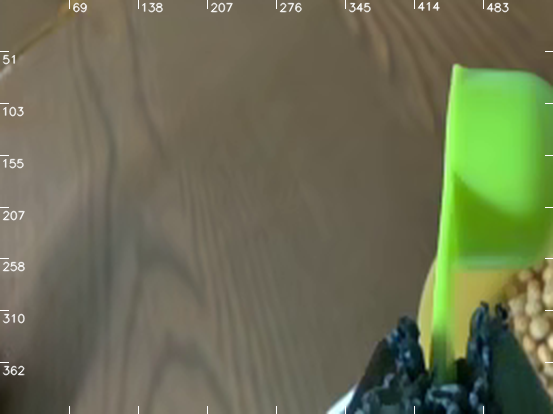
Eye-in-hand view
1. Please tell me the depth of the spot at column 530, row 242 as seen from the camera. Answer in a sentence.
The spot at column 530, row 242 appears at a camera distance of 11.6 centimeters.
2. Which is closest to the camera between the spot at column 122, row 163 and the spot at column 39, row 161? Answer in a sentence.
In the comparison between the spot at column 122, row 163 and the spot at column 39, row 161, the closer to the camera is the spot at column 122, row 163.
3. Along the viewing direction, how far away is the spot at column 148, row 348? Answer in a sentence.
The spot at column 148, row 348 lies at roughly 47.5 centimeters from the camera.
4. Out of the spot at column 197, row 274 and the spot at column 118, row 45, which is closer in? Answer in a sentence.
The nearer to the camera, of the spot at column 197, row 274 and the spot at column 118, row 45, is the spot at column 197, row 274.
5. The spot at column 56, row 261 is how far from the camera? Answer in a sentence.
The distance between the camera and the spot at column 56, row 261 comes out to 60.9 centimeters.
